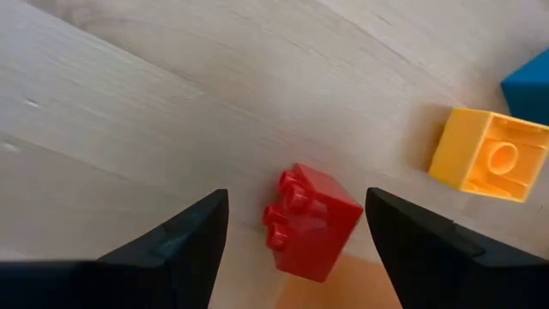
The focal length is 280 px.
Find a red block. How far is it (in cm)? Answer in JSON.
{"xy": [311, 219], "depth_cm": 9.6}
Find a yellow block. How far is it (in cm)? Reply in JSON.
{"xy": [491, 154], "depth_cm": 10.7}
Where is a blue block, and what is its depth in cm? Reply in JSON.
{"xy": [525, 87], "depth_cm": 11.4}
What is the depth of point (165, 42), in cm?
10.2
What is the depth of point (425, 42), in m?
0.12
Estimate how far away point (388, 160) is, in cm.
12.8
